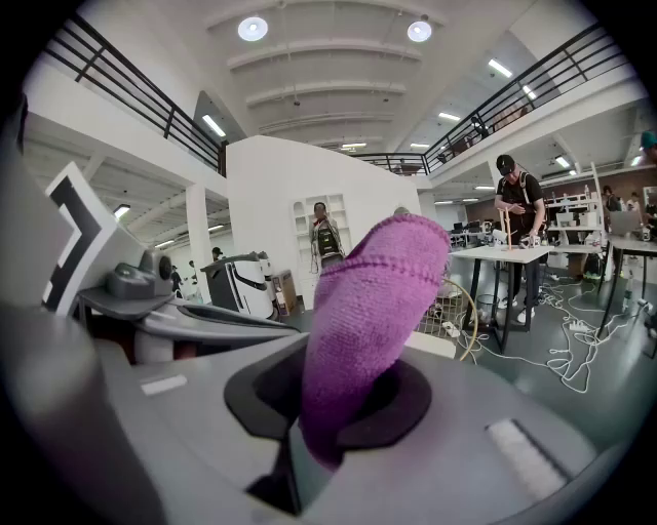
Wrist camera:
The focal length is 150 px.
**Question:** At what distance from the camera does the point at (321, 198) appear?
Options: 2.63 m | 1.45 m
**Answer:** 2.63 m

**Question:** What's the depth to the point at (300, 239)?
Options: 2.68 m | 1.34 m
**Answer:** 2.68 m

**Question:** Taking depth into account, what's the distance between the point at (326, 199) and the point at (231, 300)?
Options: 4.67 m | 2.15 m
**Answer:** 2.15 m

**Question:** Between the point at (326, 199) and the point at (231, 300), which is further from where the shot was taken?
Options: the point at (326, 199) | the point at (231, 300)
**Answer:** the point at (326, 199)

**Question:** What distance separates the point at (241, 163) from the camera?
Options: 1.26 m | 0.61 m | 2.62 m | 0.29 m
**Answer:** 2.62 m

